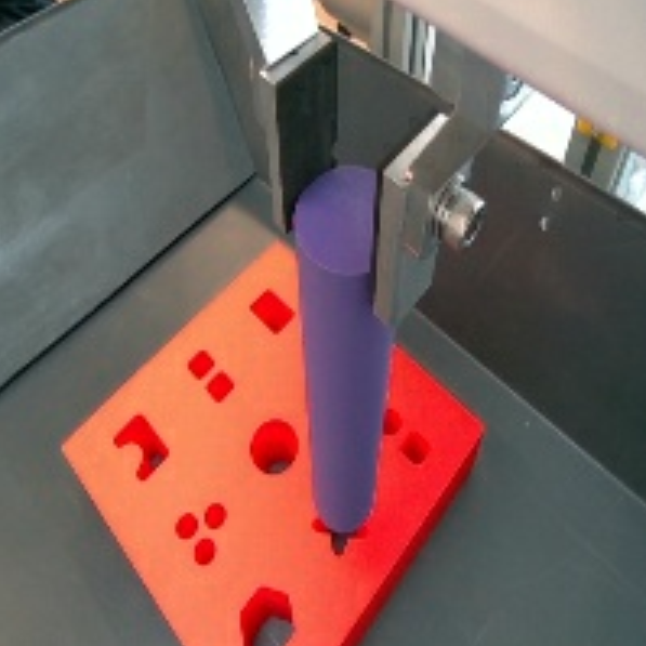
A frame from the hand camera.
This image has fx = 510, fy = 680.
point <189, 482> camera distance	35.9 centimetres
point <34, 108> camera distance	49.2 centimetres
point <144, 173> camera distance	53.9 centimetres
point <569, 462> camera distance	41.0 centimetres
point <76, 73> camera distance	51.3 centimetres
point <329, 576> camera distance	32.3 centimetres
